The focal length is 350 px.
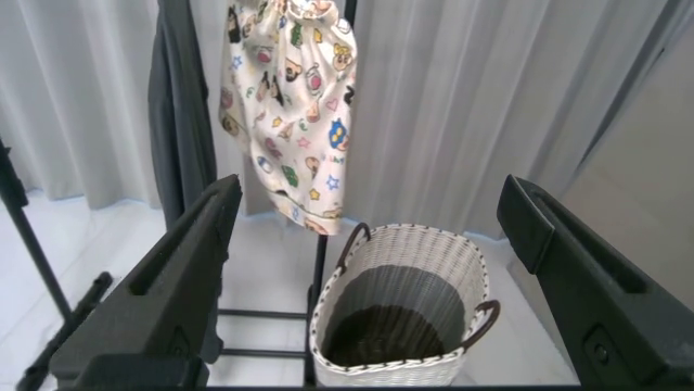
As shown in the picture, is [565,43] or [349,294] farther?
[565,43]

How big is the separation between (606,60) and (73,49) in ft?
6.288

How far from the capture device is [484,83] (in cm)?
128.3

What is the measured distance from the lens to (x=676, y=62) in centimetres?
102.4

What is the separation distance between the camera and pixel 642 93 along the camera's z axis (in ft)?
3.647

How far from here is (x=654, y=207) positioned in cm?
101.8

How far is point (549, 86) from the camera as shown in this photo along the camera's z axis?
1305 millimetres

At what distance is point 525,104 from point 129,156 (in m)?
1.632

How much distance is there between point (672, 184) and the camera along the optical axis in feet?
3.211

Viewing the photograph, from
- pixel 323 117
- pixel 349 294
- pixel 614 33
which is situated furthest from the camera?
pixel 614 33

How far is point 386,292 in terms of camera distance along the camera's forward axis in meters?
1.070

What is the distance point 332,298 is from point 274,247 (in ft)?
2.393

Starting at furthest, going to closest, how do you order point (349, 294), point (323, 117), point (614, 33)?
point (614, 33) → point (349, 294) → point (323, 117)

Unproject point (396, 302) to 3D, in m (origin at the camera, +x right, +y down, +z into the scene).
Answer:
(0.163, 0.333, 1.092)

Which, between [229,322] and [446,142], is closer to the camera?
[229,322]

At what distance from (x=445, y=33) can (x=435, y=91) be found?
0.203m

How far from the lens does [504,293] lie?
1458 millimetres

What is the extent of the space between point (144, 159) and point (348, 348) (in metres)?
1.119

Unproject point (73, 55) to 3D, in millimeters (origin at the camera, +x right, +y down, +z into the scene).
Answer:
(-966, -498, 1223)

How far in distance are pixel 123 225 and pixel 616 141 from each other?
1892 mm

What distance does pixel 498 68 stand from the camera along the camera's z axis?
1256mm

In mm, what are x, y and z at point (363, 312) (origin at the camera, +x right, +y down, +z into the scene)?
(59, 354, 1062)

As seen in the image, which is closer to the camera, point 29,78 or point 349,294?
point 349,294
